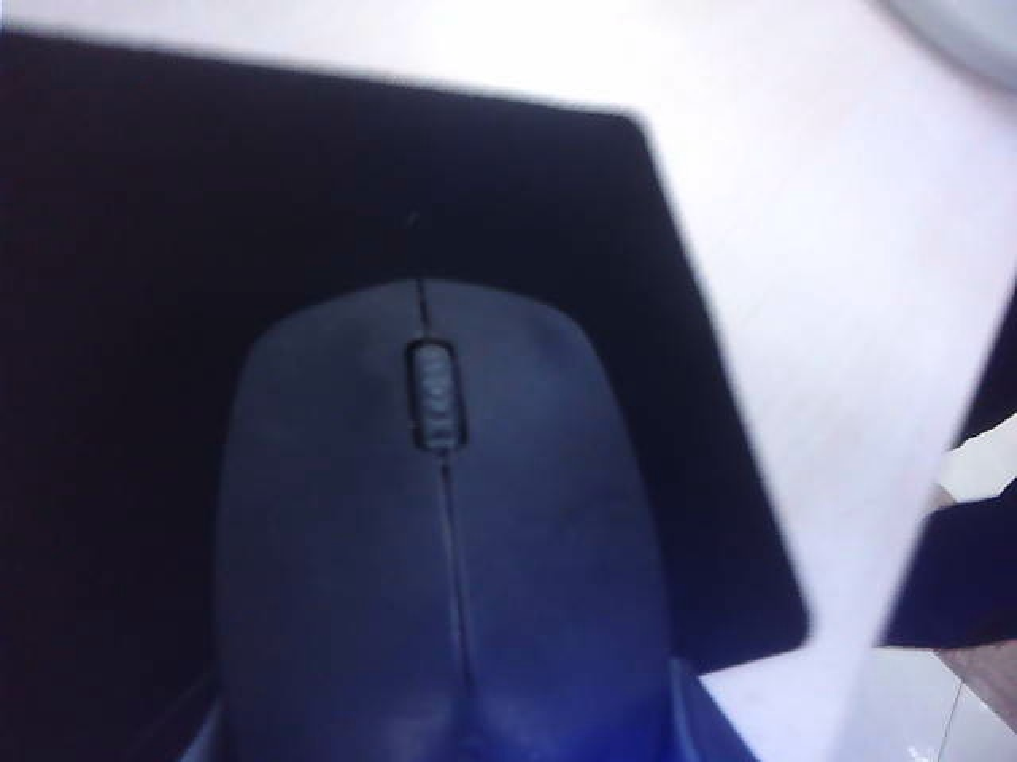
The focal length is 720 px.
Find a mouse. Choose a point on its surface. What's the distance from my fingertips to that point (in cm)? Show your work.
Where the fingertips would meet: pixel (451, 671), depth ≈ 9.5 cm
Mouse: pixel (439, 583), depth ≈ 8.9 cm
Forward = object depth - fingertip depth = 8.9 - 9.5 = -0.6 cm
Right of the fingertips ≈ -0.1 cm
Down from the fingertips ≈ -1.3 cm
Straight-line distance = √(forward² + right² + down²) = √((-0.6)² + (-0.1)² + (-1.3)²) = 1.4 cm
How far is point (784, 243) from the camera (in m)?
0.26
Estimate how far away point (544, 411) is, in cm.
10.5
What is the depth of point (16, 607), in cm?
12.9
